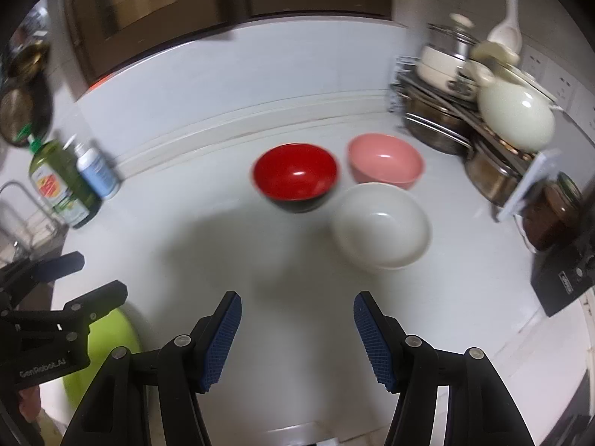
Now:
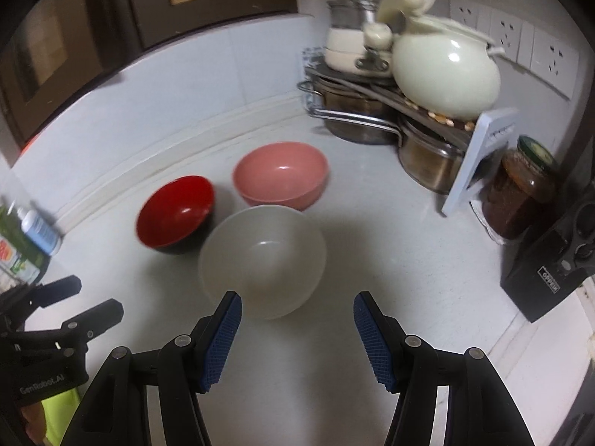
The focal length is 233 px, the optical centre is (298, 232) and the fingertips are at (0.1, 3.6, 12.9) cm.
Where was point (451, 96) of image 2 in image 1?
[519, 132]
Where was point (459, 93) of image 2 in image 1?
[525, 132]
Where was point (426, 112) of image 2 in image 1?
[499, 139]
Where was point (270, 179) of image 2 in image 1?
[374, 163]
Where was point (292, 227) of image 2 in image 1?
[401, 206]
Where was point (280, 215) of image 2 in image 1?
[394, 194]
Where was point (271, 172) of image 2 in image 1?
[375, 157]
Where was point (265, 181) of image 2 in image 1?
[370, 164]
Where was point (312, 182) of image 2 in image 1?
[409, 173]
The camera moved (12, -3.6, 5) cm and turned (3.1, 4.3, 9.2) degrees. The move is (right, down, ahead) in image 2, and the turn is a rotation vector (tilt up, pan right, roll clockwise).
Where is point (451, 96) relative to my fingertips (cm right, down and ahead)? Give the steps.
In image 1: (519, 132)
Lens distortion: too large to triangulate
Estimated depth ≈ 18.1 cm
Right of the camera ≈ 16.9 cm
Down from the camera ≈ -15.0 cm
Offset = (right, down, depth) − fingertips = (16.9, -15.0, 18.1) − (0.1, 3.6, 12.9) = (16.8, -18.6, 5.2) cm
Between the fingers? no
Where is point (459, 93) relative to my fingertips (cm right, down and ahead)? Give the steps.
In image 1: (525, 132)
Lens distortion: too large to triangulate
Estimated depth ≈ 17.2 cm
Right of the camera ≈ 17.5 cm
Down from the camera ≈ -15.0 cm
Offset = (right, down, depth) − fingertips = (17.5, -15.0, 17.2) − (0.1, 3.6, 12.9) = (17.4, -18.6, 4.3) cm
Between the fingers? no
